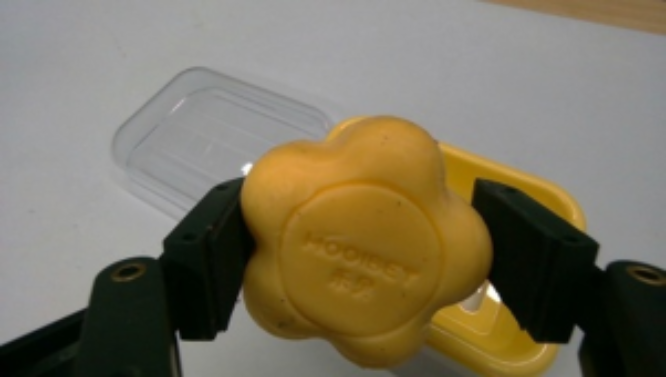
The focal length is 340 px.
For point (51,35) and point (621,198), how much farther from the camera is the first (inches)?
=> 5.1
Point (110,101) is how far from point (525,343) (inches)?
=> 12.3
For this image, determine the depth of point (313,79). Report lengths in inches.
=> 10.2
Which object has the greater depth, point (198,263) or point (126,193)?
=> point (126,193)
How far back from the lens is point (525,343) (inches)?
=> 5.2
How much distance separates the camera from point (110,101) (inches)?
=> 10.5
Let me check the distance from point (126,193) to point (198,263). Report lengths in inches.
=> 7.4
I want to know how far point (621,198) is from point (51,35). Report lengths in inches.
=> 18.6
